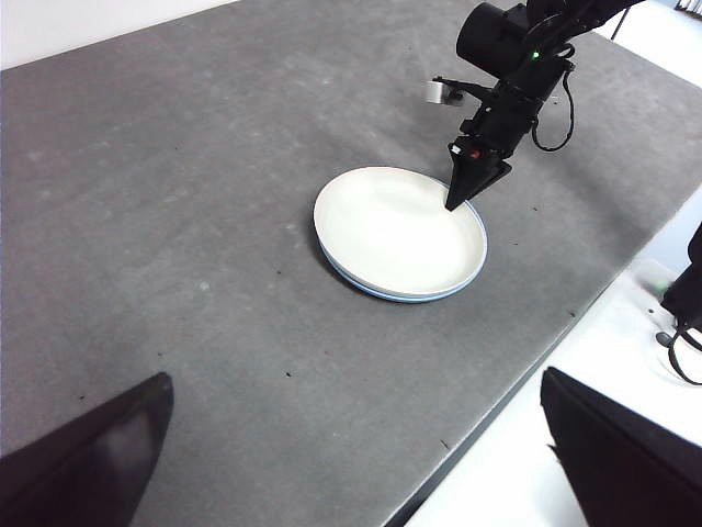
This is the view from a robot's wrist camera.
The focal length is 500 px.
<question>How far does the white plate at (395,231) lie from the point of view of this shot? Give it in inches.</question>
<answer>Estimated at 23.3 inches.</answer>
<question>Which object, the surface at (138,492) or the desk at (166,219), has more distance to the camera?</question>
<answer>My answer is the desk at (166,219).</answer>
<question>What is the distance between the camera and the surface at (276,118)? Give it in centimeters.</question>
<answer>About 71.4 centimeters from the camera.</answer>
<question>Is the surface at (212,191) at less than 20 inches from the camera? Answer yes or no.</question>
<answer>no</answer>
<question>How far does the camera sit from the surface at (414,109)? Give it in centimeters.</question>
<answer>Estimated at 76.4 centimeters.</answer>
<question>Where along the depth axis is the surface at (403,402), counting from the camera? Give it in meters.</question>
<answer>It's 0.475 meters away.</answer>
